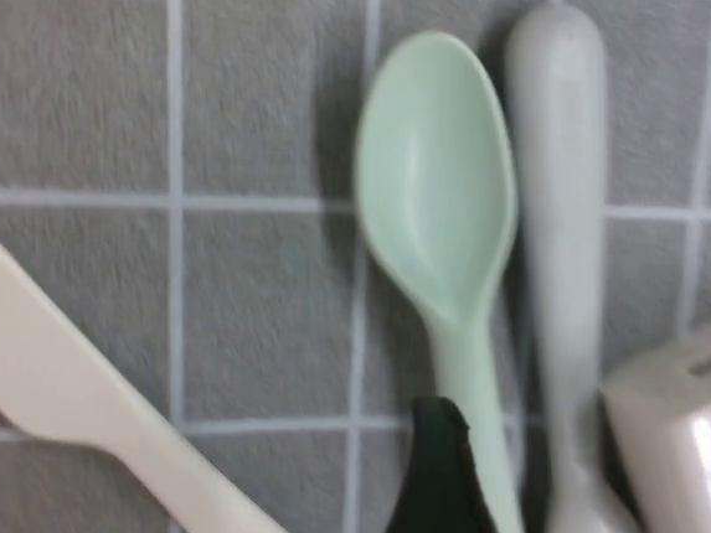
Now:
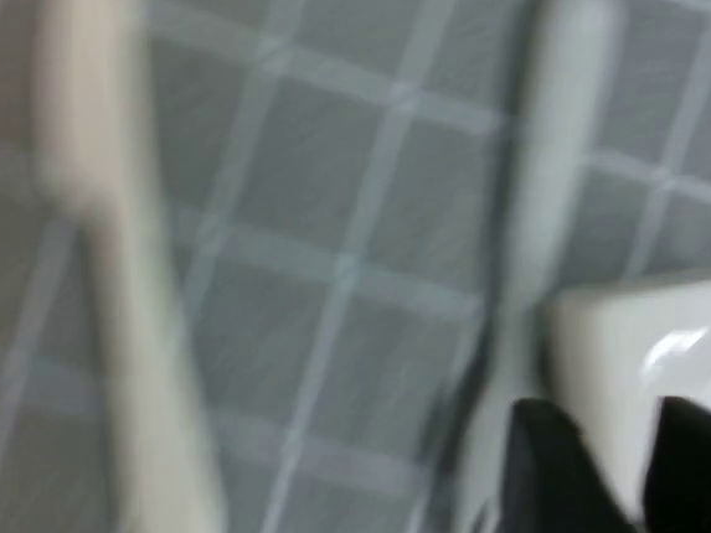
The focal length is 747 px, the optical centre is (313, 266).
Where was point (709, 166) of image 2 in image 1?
out of view
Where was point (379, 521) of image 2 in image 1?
out of view
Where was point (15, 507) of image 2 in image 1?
out of view
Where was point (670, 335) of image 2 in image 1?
out of view
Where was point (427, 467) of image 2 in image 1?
out of view
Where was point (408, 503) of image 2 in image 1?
out of view
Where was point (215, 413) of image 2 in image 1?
out of view
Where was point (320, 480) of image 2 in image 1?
out of view
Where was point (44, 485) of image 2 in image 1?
out of view
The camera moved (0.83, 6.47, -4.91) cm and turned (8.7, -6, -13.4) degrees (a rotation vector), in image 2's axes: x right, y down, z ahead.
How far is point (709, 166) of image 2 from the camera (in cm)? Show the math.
Same point in image 1: out of view, so can't triangulate
Estimated depth ~ 22.5 cm
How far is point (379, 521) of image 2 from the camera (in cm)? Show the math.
Same point in image 1: out of view, so can't triangulate
Estimated depth ~ 22.7 cm
